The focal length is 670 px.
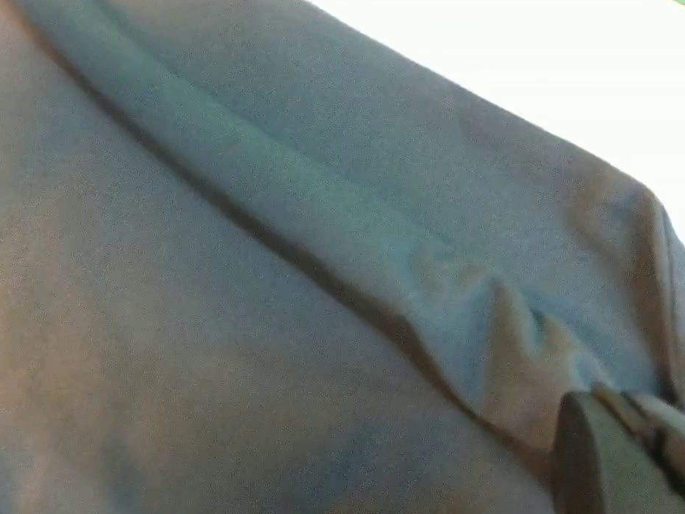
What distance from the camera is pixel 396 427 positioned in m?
0.17

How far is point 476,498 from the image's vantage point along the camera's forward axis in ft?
0.53

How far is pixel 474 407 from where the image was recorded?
17.1cm

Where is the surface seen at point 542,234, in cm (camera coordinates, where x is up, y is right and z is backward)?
(0.7, 5.8, -19.2)

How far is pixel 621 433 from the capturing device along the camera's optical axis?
92mm

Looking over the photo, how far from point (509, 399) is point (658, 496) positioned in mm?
85

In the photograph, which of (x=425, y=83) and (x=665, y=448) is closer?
(x=665, y=448)

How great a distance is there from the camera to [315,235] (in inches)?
7.47

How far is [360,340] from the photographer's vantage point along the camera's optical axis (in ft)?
0.60

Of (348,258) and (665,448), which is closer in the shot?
(665,448)

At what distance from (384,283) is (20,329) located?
0.10 meters

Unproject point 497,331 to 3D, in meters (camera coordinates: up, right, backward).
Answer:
(-0.020, 0.041, -0.176)

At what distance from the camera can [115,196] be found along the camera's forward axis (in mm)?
207

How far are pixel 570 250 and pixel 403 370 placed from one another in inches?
2.34

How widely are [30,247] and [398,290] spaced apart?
0.358 ft

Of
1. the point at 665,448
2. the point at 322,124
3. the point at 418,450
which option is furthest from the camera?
the point at 322,124

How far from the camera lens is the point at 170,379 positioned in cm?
18.2

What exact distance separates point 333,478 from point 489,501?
0.04m

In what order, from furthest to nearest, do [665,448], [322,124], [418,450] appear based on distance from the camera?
[322,124] > [418,450] > [665,448]

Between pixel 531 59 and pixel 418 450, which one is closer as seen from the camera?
pixel 418 450

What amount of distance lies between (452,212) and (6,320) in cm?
13.1

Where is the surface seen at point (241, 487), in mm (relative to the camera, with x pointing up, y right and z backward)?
(-59, -26, -172)

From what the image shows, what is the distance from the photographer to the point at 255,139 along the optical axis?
207 millimetres
